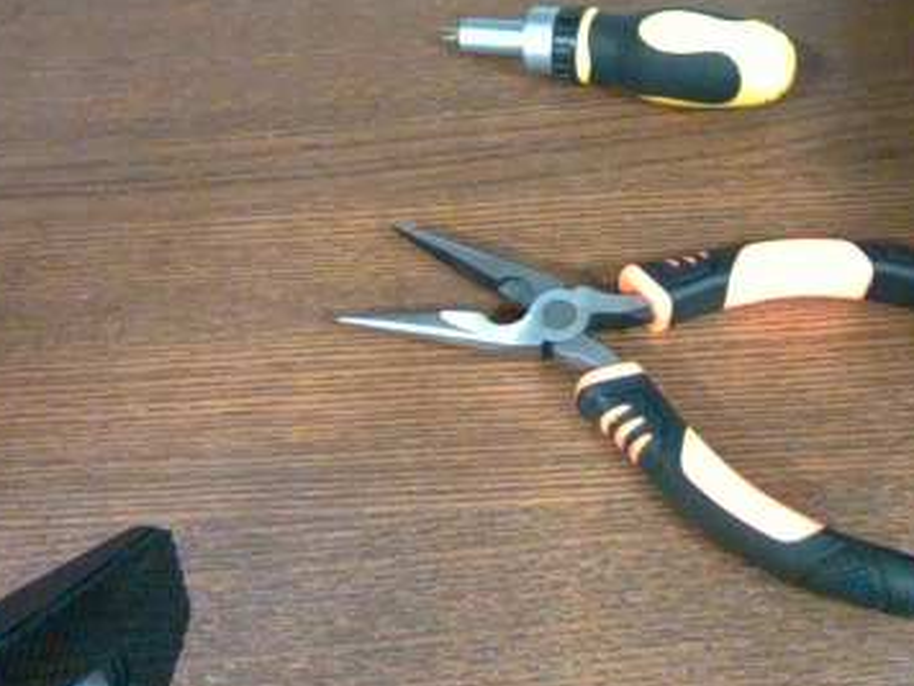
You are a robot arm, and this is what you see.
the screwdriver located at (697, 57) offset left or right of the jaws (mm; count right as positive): 35
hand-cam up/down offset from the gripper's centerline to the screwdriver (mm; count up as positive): 20
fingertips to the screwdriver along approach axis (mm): 183
